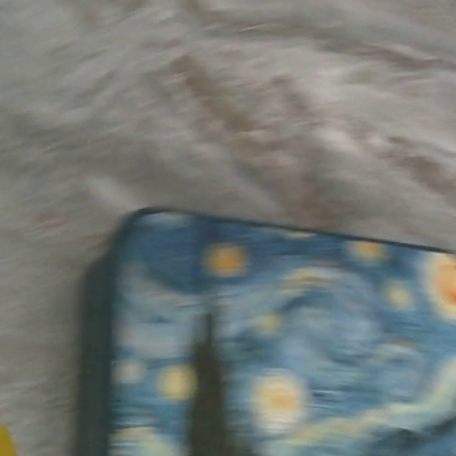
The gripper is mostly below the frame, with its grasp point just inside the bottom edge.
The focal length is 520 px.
Which way is the box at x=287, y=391 from the fingertips, left or right, and how far, in mm?
Looks like 5 mm right.
how far ahead of the gripper tips is the box along its axis
Give it in mm.
Approx. 85 mm.
